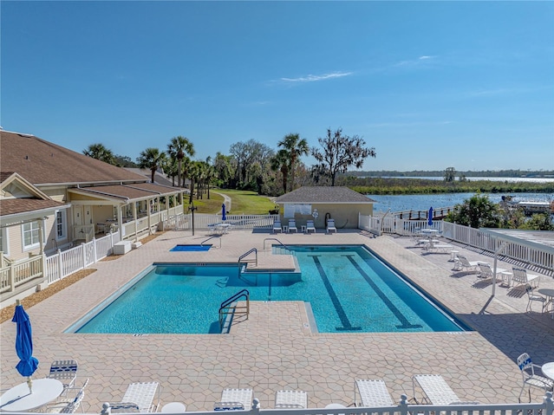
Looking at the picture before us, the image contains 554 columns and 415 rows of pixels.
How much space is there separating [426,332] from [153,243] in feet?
51.0

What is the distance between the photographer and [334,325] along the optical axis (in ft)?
32.0

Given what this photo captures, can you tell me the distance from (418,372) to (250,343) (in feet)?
11.8

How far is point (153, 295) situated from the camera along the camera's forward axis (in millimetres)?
12429

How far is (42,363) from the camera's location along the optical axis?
22.8 feet

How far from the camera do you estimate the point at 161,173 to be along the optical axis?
6009 centimetres

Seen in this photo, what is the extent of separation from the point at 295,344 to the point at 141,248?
13.1m

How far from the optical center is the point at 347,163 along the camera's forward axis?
4567 cm

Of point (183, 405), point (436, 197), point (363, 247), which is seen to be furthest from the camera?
point (436, 197)

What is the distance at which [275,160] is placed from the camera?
41469 millimetres

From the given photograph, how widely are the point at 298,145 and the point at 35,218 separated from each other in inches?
1265

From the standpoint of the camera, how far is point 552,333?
826 cm

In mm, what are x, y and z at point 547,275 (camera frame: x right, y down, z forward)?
(10322, 2612, 12922)

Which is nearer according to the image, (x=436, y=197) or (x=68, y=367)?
(x=68, y=367)

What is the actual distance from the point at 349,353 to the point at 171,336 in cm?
426

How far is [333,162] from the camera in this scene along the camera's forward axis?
45863 mm

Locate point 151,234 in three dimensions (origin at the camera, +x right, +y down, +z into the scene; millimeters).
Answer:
(-8312, 1777, 22450)

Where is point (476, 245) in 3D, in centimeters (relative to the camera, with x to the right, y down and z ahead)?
(1054, 201, 1791)

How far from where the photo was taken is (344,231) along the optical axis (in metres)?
23.8

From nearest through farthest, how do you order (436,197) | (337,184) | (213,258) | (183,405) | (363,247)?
(183,405) → (213,258) → (363,247) → (337,184) → (436,197)

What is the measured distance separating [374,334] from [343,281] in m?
5.52

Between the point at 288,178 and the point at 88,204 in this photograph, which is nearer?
the point at 88,204

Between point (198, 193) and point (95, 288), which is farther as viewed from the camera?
point (198, 193)
